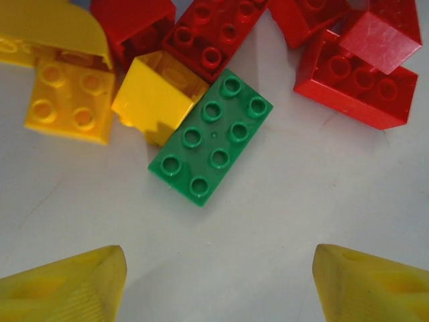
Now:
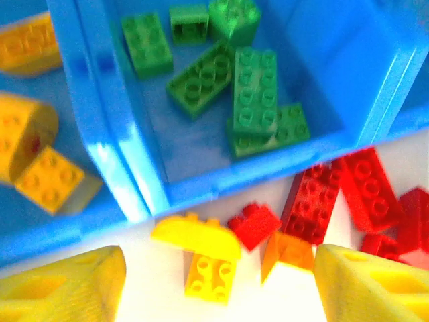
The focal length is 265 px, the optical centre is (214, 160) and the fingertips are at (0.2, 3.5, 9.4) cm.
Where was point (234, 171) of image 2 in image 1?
out of view
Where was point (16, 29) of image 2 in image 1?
out of view
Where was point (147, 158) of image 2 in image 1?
out of view
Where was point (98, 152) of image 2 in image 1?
out of view
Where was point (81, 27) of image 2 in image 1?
out of view
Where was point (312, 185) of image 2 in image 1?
out of view
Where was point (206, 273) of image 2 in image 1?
[59, 88]
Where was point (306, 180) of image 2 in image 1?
out of view
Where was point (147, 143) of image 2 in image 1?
out of view
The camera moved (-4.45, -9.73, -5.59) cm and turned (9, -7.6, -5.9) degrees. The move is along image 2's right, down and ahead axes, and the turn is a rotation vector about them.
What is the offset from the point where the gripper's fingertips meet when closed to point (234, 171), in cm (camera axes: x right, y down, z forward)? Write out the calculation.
Match in image 1: out of view, so can't triangulate
Estimated depth ≈ 16.7 cm
Right of the camera = (x - centre x) * depth / focal length = (234 - 214) * 16.7 / 265 = 1.3 cm
Down from the camera = (y - centre y) * depth / focal length = (171 - 160) * 16.7 / 265 = 0.7 cm
Offset = (right, down, depth) - fingertips = (1.3, 0.7, 16.7) - (0.2, 3.5, 9.4) = (1.1, -2.8, 7.3) cm
Between the fingers? no
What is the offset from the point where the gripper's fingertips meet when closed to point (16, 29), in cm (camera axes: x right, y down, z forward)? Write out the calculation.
Match in image 1: out of view, so can't triangulate
Estimated depth ≈ 20.5 cm
Right of the camera ≈ -15.6 cm
Down from the camera ≈ -10.3 cm
Offset = (right, down, depth) - fingertips = (-15.6, -10.3, 20.5) - (0.2, 3.5, 9.4) = (-15.8, -13.8, 11.1) cm
Between the fingers? no
